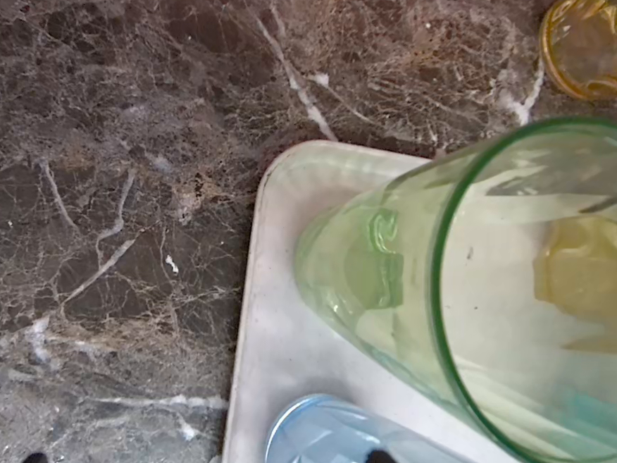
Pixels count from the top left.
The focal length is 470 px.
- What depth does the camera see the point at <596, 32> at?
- The camera is 279 millimeters from the point at <596, 32>.
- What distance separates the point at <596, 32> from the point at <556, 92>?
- Around 43 millimeters.
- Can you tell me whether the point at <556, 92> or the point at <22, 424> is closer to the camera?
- It looks like the point at <22, 424> is nearer.
